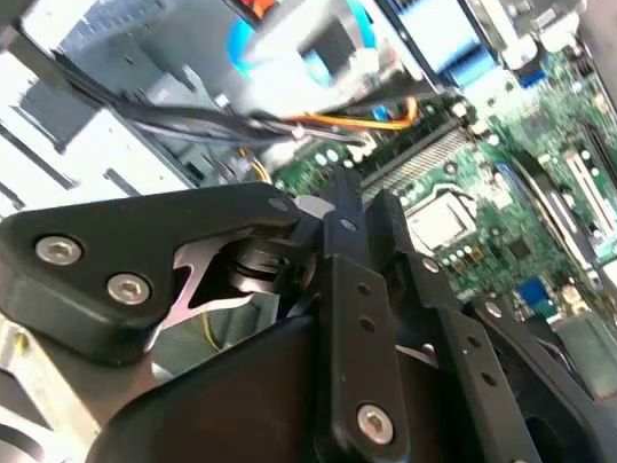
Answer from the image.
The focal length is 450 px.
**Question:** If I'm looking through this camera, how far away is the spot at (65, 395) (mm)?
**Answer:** about 67mm

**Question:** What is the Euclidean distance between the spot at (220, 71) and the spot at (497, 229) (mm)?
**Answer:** about 264mm

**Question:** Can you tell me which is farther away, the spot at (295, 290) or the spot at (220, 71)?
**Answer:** the spot at (220, 71)

